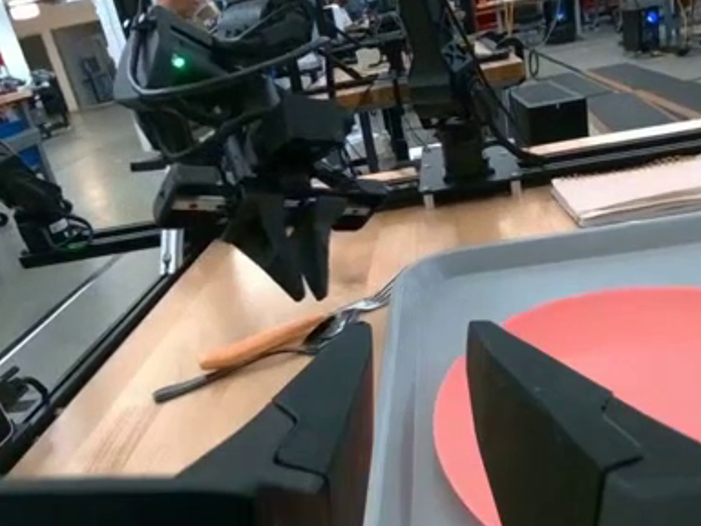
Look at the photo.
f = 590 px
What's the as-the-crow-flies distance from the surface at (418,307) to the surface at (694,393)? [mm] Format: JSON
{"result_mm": 222}

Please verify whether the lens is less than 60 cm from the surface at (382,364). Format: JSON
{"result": true}

